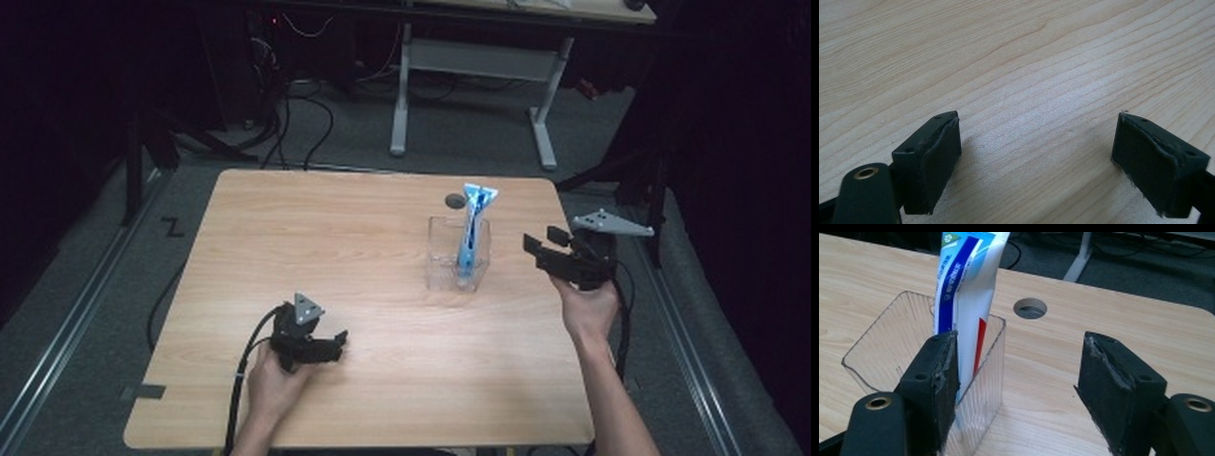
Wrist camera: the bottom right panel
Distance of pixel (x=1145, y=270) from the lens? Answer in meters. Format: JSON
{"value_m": 1.63}
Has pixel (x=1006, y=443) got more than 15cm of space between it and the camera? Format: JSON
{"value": true}
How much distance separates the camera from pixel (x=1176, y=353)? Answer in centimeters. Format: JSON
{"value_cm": 36}
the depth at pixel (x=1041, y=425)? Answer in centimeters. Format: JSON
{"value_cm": 29}
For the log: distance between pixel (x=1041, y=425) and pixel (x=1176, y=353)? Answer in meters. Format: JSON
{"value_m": 0.20}
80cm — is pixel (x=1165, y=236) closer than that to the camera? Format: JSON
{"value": false}
